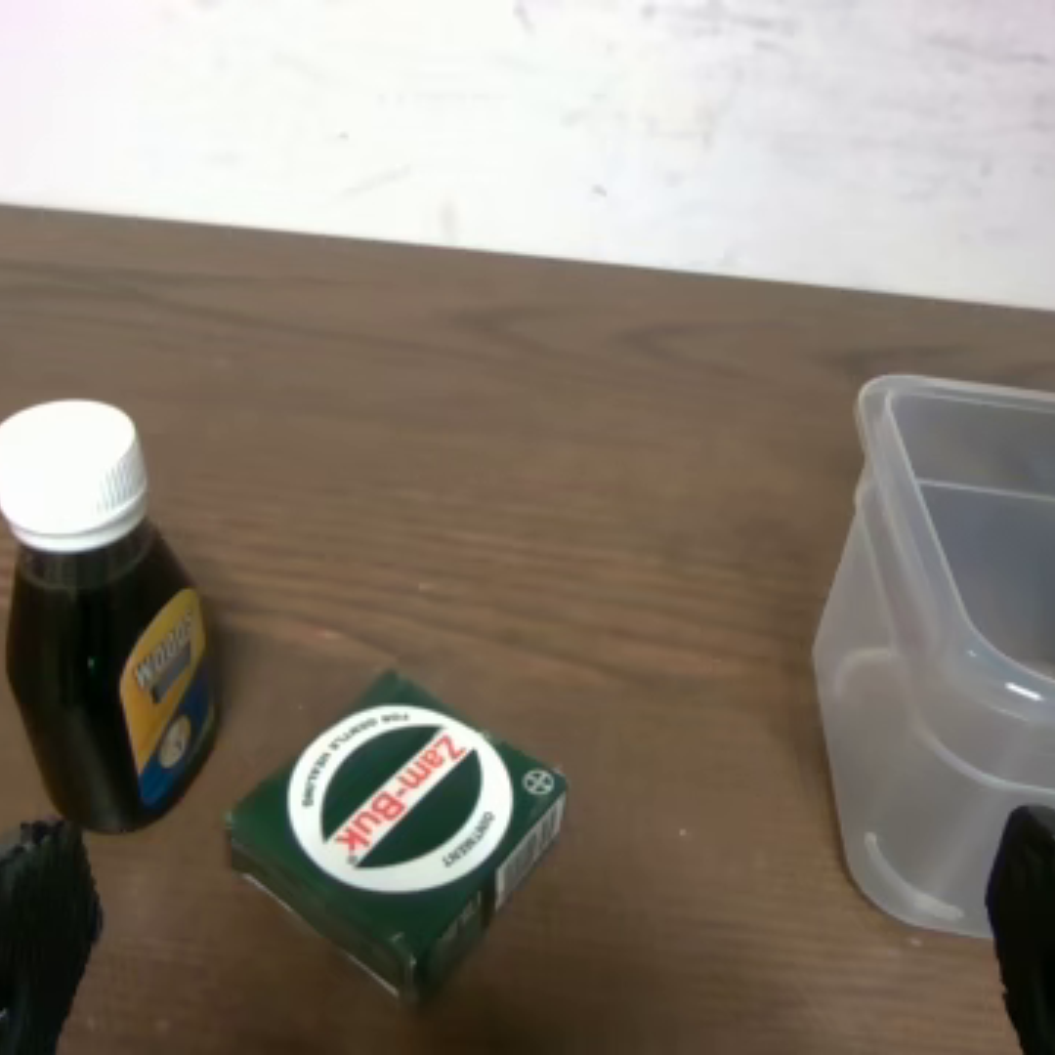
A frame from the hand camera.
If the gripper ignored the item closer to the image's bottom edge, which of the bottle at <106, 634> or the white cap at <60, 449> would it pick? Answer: the white cap
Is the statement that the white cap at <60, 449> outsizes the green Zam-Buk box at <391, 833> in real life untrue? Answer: yes
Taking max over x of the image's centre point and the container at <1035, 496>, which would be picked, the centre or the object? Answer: the object
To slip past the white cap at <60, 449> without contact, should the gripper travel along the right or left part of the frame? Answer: right
